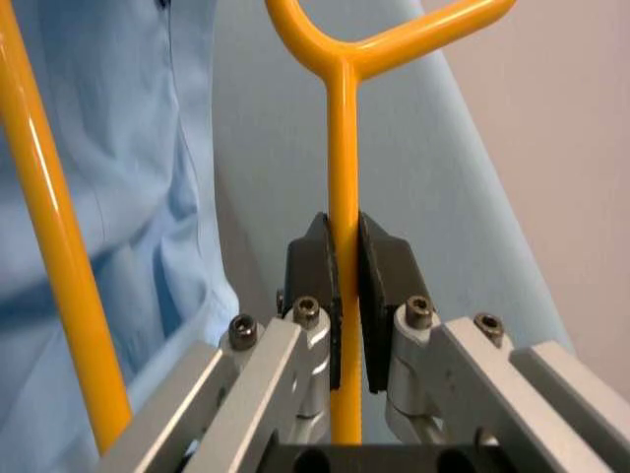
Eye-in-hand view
**camera to the spot at column 591, row 90 distance pls**
50.0 cm

**Point to a yellow bar.**
column 342, row 177

**Estimate, in the real 3D scene, the distance from the spot at column 538, row 236 to the spot at column 606, row 301.**
12.4 cm

